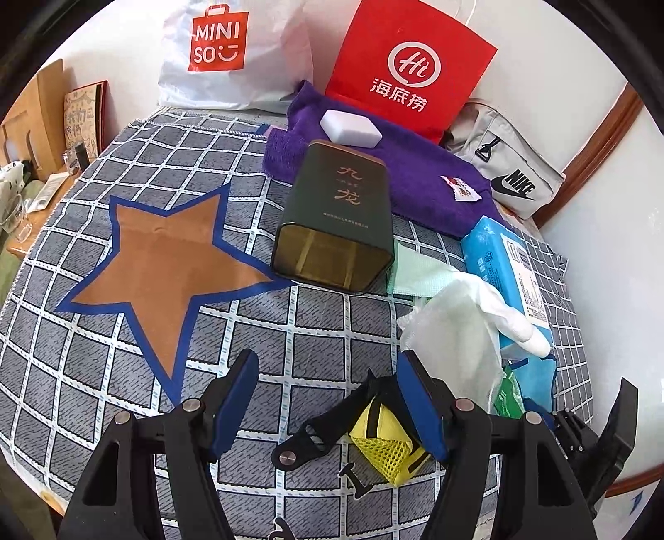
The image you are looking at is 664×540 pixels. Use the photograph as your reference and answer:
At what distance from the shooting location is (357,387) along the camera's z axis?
17.0 centimetres

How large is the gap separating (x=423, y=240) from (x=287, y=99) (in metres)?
0.28

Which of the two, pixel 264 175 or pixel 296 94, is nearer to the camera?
pixel 264 175

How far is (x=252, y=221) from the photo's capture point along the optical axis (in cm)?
21.2

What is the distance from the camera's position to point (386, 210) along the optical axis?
184 mm

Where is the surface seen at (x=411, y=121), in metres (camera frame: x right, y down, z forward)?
(0.145, -0.290, 0.356)

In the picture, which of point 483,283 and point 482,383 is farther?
point 483,283

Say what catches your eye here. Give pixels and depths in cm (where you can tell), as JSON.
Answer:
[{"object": "dark green tin", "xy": [340, 224], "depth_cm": 15.9}, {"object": "black strap", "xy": [330, 423], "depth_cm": 15.2}, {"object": "purple towel", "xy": [419, 179], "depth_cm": 34.5}, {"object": "grey Nike pouch", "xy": [511, 179], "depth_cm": 39.1}, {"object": "red paper bag", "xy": [411, 67]}, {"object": "white Miniso bag", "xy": [224, 50]}]

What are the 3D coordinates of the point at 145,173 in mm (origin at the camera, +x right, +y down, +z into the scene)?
(-197, -125, 203)

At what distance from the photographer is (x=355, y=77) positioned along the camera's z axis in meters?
0.30

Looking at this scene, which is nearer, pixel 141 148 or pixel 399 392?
pixel 399 392

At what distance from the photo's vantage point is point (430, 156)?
38.6 centimetres

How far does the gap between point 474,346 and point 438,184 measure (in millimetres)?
294

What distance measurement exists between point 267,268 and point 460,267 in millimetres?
224

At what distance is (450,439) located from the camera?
61mm

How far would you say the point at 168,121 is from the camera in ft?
0.82

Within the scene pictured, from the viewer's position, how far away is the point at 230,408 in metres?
0.08

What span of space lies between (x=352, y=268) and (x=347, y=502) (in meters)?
0.17
